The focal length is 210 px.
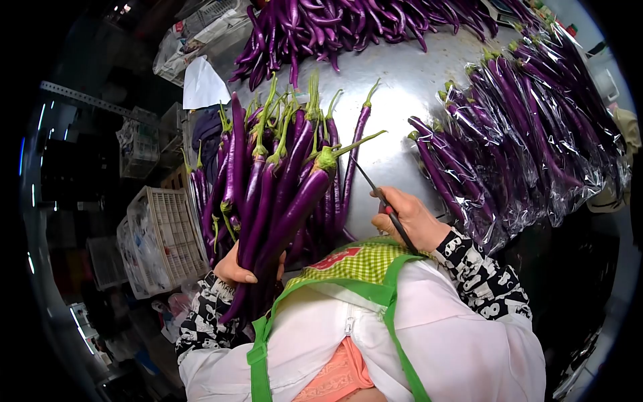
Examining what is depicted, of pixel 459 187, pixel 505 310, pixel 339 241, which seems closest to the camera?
pixel 505 310

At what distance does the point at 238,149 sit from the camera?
0.371m

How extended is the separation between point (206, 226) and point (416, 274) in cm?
47.9

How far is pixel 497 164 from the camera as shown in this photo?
13.87 inches

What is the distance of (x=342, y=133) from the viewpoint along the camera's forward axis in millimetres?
558

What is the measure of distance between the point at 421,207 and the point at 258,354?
1.002ft

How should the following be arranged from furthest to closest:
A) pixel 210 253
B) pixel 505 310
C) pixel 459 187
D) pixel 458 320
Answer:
pixel 210 253, pixel 459 187, pixel 505 310, pixel 458 320

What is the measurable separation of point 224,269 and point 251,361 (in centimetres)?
16.4

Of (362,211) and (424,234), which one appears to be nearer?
(424,234)

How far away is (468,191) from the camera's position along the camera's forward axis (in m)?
0.387

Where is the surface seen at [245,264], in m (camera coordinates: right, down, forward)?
(-0.138, 0.099, 0.291)

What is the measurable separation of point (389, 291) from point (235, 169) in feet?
1.159

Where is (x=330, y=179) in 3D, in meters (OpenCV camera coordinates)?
(-0.004, -0.026, 0.256)

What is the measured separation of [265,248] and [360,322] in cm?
16.0

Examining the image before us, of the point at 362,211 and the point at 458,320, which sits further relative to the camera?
the point at 362,211

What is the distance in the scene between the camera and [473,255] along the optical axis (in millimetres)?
272

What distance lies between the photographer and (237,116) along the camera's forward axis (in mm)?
345

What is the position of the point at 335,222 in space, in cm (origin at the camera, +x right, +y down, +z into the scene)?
(0.5, 5.2, 48.6)

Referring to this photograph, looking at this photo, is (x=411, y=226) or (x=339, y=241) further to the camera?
(x=339, y=241)

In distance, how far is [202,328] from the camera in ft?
0.886

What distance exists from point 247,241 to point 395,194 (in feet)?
0.791

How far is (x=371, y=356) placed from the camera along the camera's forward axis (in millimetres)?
140

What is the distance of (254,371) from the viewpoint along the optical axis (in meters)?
0.153
